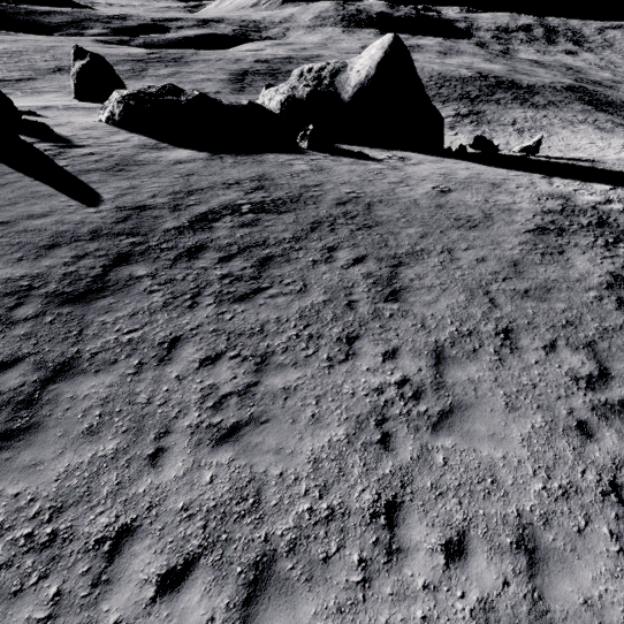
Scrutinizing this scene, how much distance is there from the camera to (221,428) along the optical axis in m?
6.92

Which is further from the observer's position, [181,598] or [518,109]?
[518,109]

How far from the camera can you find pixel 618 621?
186 inches

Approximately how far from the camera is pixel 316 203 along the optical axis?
581 inches

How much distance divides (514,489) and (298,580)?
12.8 feet

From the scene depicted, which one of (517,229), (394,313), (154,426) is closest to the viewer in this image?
(154,426)

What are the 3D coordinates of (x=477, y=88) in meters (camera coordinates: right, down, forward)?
(29.25, -39.41, 65.41)

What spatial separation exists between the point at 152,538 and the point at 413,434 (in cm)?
469

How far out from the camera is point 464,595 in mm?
4935

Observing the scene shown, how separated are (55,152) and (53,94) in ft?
116

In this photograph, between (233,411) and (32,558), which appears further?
(233,411)

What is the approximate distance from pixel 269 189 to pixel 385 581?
14.0 meters

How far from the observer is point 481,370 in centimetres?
831

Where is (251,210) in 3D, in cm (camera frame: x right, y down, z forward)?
(-222, -376, 1393)

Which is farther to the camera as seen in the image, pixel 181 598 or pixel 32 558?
pixel 32 558

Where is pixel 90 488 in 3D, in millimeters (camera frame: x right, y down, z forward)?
(-3567, 2861, 5994)

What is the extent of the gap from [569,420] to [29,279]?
1338cm

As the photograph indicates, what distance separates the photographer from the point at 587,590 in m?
5.00

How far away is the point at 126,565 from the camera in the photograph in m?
5.17

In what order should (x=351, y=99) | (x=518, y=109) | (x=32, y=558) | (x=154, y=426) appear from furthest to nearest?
(x=518, y=109)
(x=351, y=99)
(x=154, y=426)
(x=32, y=558)

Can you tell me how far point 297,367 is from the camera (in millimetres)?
8165

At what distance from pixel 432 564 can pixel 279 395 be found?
3.93 metres

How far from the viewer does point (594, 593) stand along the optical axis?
16.3 feet
